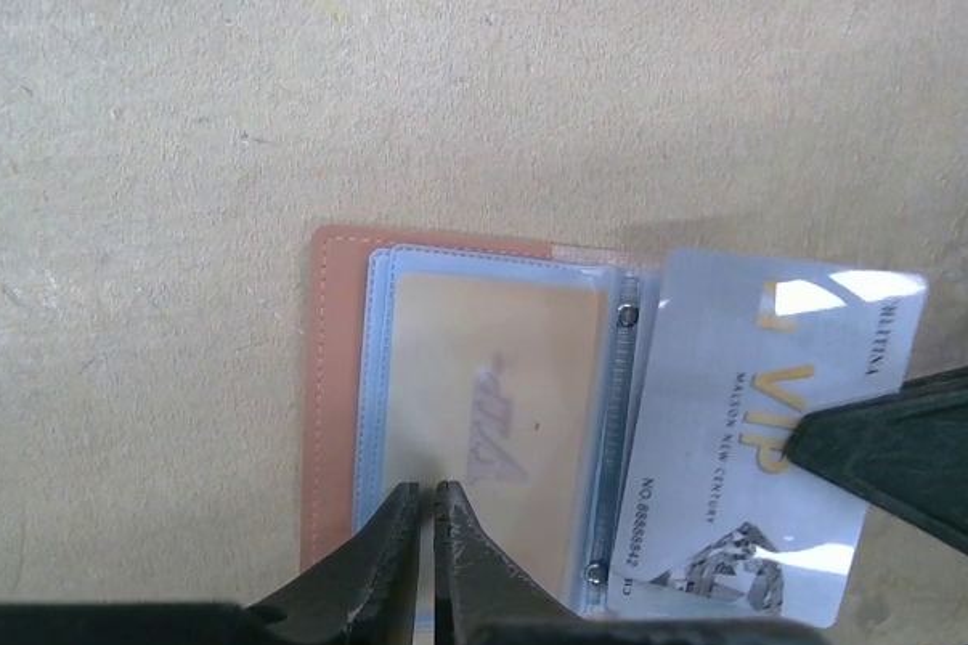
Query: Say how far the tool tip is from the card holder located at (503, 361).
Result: 3.7 cm.
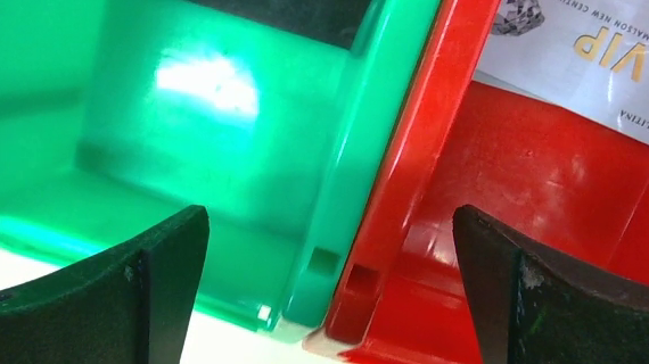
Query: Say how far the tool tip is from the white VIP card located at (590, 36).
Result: 11.0 cm.
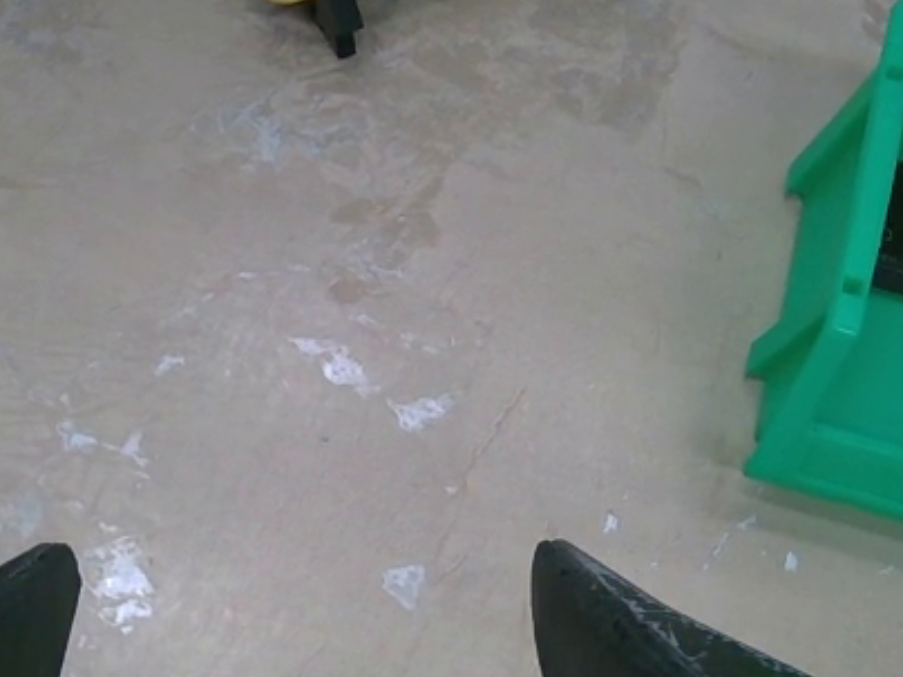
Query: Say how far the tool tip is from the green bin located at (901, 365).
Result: 32.2 cm.
